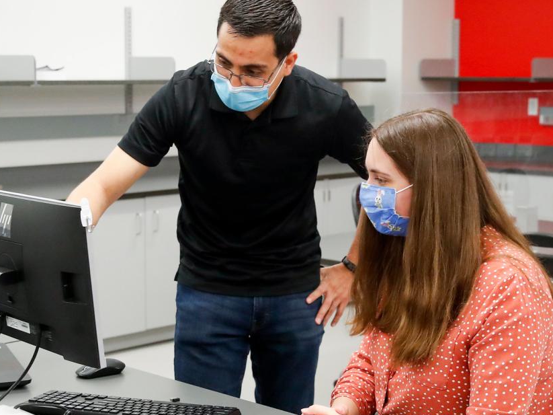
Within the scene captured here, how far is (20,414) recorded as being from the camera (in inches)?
50.2

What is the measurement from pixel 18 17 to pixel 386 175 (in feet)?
11.5

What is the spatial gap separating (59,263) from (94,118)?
3513 mm

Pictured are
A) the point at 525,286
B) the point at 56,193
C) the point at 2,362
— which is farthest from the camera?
the point at 56,193

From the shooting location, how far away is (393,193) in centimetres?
154

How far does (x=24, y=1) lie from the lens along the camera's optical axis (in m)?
4.60

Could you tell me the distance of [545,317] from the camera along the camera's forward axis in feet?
4.71

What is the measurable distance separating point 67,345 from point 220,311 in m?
0.55

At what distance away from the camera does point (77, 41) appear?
482 centimetres

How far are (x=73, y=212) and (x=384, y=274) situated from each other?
579mm

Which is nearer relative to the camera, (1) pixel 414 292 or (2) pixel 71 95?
(1) pixel 414 292

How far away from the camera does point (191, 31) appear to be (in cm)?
535

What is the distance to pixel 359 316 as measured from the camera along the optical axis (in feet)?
5.49

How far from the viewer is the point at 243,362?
2099 mm

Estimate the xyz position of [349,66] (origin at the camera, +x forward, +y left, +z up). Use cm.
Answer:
(595, -48, 93)

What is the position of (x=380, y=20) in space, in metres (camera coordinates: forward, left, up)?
(6.35, -0.73, 1.31)

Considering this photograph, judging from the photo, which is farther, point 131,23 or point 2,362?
point 131,23

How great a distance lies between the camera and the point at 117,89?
5021 mm

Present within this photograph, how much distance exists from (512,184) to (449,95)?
575 millimetres

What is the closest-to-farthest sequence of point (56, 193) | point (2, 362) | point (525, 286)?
point (525, 286) < point (2, 362) < point (56, 193)

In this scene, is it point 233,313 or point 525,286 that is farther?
point 233,313

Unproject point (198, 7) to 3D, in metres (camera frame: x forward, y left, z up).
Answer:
(5.38, 0.47, 1.19)

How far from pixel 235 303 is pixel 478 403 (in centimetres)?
75
